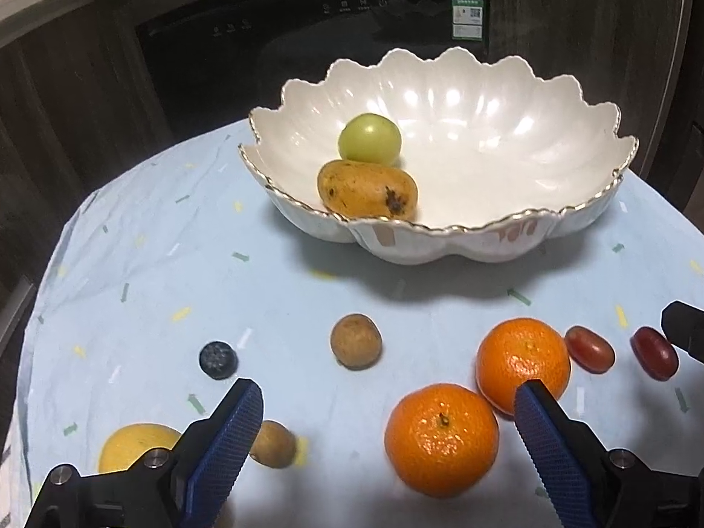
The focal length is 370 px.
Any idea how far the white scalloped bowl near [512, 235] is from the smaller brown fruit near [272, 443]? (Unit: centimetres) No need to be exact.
about 14 cm
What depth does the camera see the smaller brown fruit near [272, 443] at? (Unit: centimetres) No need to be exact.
about 15 cm
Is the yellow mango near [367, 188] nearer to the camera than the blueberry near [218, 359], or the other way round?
the blueberry
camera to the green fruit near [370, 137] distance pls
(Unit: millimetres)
about 253 mm
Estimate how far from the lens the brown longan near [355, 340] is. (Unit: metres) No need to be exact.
about 0.17 m
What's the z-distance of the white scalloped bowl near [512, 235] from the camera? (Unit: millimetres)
about 162 mm
